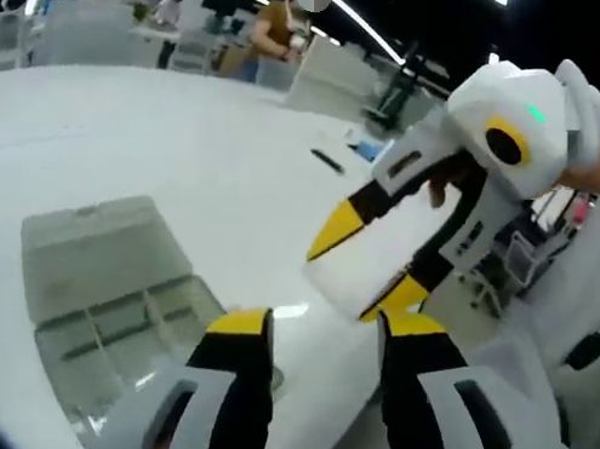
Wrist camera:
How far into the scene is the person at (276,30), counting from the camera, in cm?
111.3 centimetres.
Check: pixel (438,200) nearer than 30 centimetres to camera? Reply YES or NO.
YES.
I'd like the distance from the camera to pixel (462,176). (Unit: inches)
6.2 inches.
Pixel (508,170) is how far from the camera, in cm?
10.0 centimetres.
